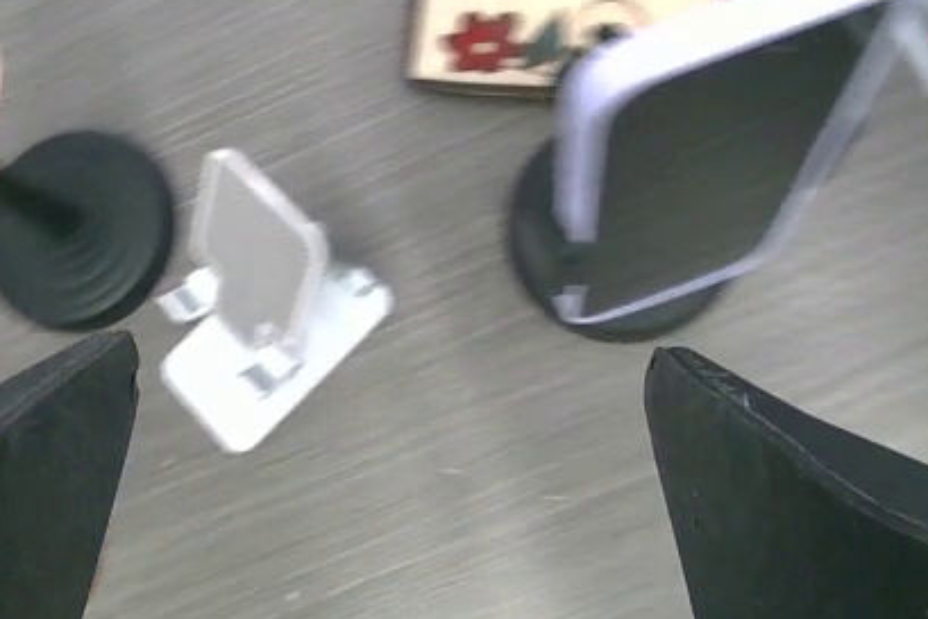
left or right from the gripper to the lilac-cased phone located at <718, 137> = right
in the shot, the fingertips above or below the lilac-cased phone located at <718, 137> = below
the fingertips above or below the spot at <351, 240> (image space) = below
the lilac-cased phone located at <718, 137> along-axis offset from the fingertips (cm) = 7.7
